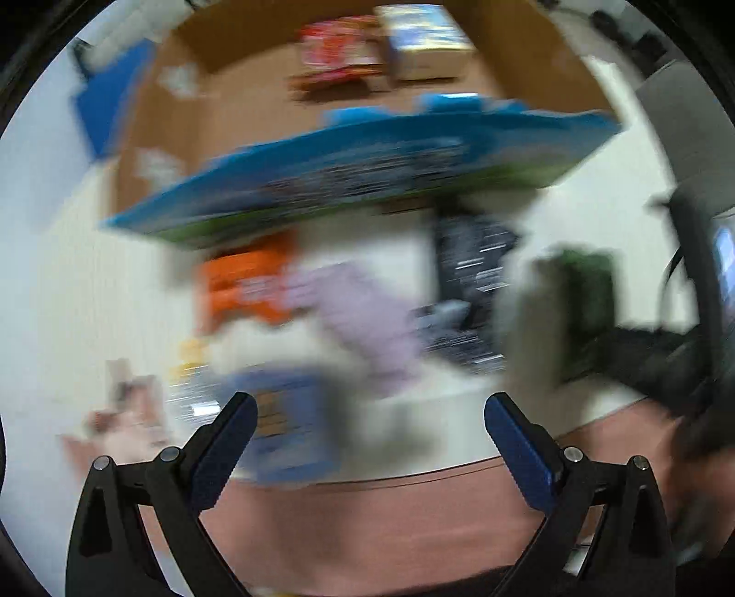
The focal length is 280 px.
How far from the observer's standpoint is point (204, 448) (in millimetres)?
68

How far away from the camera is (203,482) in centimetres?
6.0

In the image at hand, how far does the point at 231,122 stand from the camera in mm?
198

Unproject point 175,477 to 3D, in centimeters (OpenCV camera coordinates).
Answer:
(-5.0, 4.3, 5.1)

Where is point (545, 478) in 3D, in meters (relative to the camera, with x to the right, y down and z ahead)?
(0.048, 0.045, 0.056)

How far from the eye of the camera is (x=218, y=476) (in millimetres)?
68

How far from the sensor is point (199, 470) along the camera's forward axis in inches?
2.33

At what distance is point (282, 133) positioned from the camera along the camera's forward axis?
19.9 cm

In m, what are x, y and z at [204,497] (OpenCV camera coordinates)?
(-0.046, 0.052, 0.057)

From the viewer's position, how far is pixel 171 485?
4.7 cm

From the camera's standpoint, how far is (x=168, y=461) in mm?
57

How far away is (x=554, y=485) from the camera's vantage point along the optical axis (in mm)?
52
